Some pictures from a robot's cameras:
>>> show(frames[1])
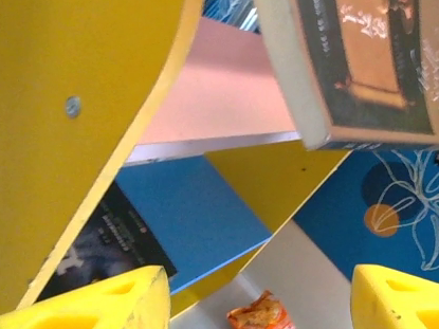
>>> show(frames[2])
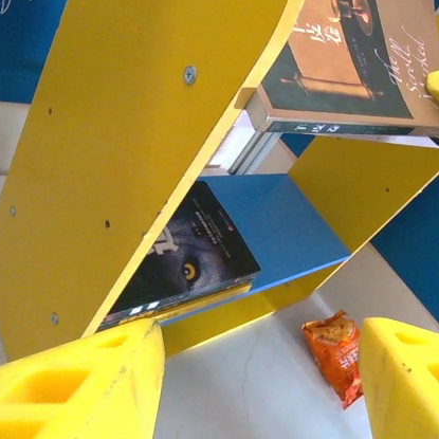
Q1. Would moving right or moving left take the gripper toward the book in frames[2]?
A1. right

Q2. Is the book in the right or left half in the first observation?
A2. right

